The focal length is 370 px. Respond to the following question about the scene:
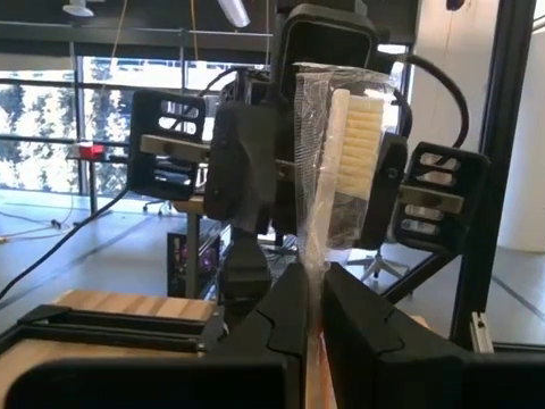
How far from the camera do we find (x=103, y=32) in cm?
422.9

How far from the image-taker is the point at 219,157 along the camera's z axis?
18.3 cm

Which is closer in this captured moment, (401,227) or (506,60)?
(401,227)

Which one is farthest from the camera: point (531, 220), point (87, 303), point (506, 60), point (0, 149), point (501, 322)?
point (0, 149)

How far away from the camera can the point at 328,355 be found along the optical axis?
0.09 m

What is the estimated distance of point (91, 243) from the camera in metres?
3.48

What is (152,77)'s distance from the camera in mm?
4257

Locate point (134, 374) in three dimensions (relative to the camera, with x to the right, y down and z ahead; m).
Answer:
(-0.013, 0.016, 0.035)

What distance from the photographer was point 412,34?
3842 millimetres

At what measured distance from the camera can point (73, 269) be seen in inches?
112.97

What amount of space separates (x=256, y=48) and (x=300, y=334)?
4.35 m

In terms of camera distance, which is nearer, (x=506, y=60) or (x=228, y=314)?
(x=506, y=60)

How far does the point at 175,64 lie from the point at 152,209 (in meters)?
1.74

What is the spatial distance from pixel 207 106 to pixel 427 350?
0.550 ft

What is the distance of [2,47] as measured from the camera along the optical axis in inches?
172.49

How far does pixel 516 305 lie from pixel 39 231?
4.30 meters

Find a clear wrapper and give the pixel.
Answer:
(353,149)

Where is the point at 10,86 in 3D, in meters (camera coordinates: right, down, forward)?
(-3.142, -1.411, 4.464)
